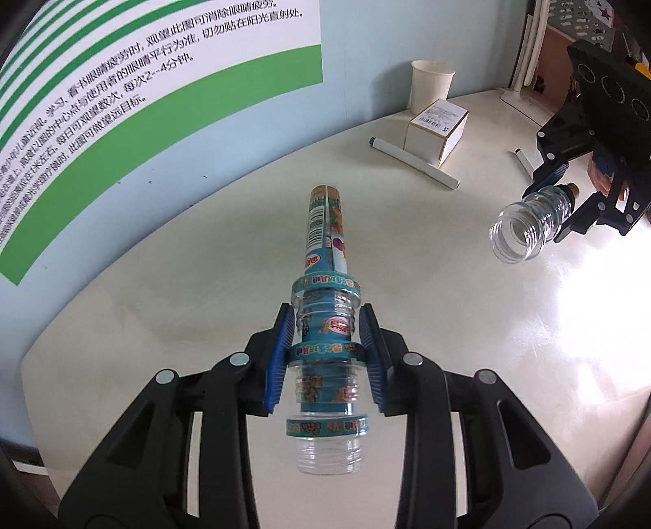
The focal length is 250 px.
[request] Please compute the straight-line distance between point (264, 286) and point (485, 326). [cm] A rough figure will do.
[reply] about 27 centimetres
[request] Identify the one closer to the camera: point (485, 326) or point (282, 230).
[reply] point (485, 326)
[request] Determine the distance from point (282, 230) to point (152, 437). [cm] A rough figure will do.
[reply] about 30 centimetres
[request] Is point (219, 267) more distant from the camera than 20 centimetres?
[reply] yes
